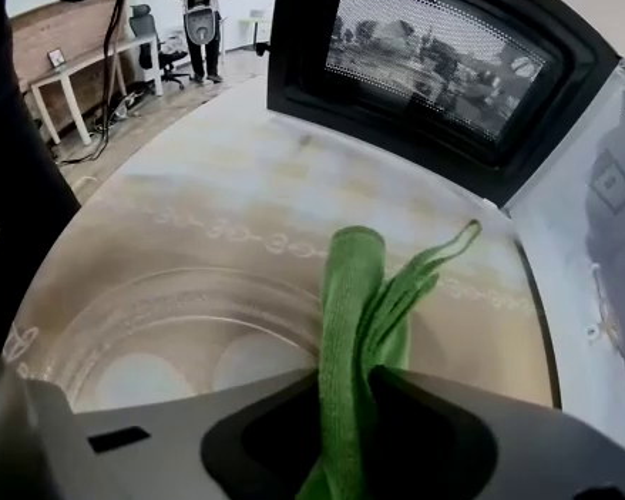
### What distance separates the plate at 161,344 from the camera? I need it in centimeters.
11.2 cm

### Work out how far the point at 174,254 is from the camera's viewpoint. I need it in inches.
5.9 in

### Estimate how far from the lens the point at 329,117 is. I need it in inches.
9.7 in

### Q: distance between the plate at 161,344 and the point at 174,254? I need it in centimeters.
6.4 cm

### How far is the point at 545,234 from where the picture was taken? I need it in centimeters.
15.7 cm

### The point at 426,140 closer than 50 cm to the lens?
yes

